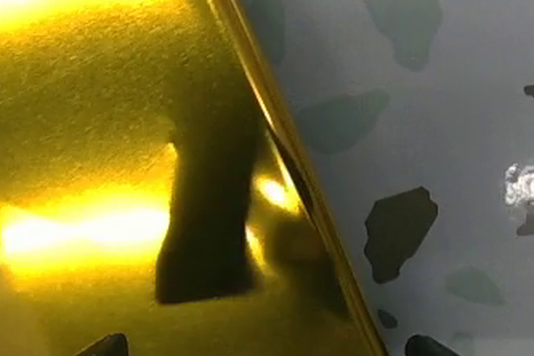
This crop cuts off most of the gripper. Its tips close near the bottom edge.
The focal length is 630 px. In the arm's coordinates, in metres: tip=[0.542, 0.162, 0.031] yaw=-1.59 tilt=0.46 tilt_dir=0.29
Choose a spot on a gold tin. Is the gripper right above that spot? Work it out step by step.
Gold tin: at (24, 151)
Spot straight below the gripper: (272, 324)
Gap right in the image ≈ -0.058 m
Gap up in the image ≈ 0.043 m
Image right, in the arm's axes = (cos(yaw), sin(yaw)) = (cos(-1.59), sin(-1.59)) = (-0.019, -1.000)
Image up, in the arm's axes = (-sin(yaw), cos(yaw)) = (1.000, -0.019)
Move = gap right · image right + gap up · image up = -0.058 · (-0.019, -1.000) + 0.043 · (1.000, -0.019) = (0.044, 0.057) m
Goal = tip + move = (0.542, 0.162) + (0.044, 0.057) = (0.586, 0.219) m
Distance to move = √(0.044² + 0.057²) = 0.072 m
Lined up (within 0.02 m)? 0.072 ≥ 0.02, so no
